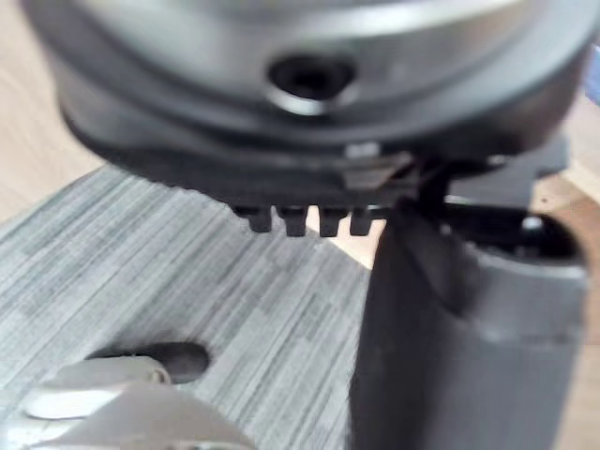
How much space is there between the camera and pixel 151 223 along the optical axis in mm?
560

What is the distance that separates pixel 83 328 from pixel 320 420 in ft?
1.485

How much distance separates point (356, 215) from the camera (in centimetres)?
10.7

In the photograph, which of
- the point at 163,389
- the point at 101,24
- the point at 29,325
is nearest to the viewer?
the point at 101,24

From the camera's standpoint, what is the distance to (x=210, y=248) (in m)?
0.575

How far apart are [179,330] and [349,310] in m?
0.339

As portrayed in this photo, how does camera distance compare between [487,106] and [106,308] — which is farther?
[106,308]

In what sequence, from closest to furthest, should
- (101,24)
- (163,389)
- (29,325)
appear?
(101,24), (163,389), (29,325)

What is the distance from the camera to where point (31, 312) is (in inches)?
18.47

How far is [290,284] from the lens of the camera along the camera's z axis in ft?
1.955

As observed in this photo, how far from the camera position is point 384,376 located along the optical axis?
0.067 metres

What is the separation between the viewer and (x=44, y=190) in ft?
1.585

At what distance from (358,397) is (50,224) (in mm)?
666

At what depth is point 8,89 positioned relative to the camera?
0.329m

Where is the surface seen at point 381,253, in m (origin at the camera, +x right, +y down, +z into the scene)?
(0.018, 0.003, 0.072)

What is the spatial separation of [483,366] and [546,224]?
0.030 m

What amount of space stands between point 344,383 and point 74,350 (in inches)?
19.08

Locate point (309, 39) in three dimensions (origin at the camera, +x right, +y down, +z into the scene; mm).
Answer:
(0, -32, 44)

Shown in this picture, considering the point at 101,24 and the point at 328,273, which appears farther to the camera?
the point at 328,273

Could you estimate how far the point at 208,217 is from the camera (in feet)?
1.946

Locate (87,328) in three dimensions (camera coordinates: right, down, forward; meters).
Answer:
(-0.388, 0.145, 0.483)

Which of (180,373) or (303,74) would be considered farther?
(180,373)

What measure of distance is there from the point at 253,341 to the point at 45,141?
1.540 feet
